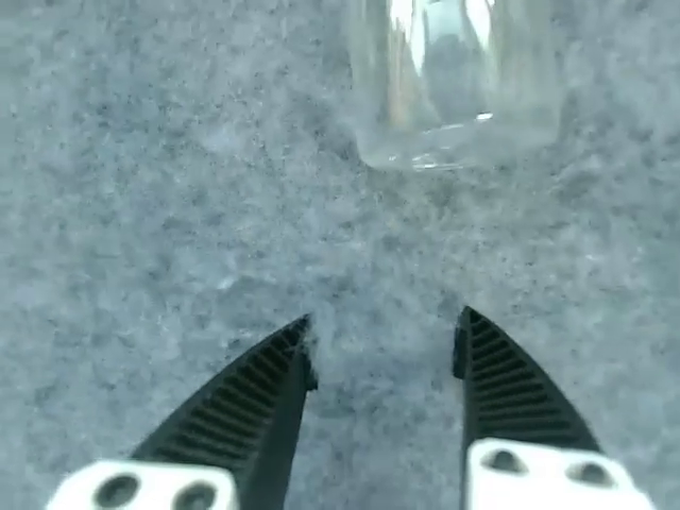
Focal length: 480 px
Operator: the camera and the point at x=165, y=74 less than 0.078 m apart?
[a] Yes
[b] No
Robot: b
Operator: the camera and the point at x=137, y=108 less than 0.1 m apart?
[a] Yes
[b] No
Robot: b
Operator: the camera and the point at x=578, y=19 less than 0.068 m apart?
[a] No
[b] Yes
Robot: a
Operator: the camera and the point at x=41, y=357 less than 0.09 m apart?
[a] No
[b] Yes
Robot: a
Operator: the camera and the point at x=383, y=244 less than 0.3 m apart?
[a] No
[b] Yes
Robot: b
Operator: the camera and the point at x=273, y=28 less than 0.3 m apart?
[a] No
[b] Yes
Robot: b
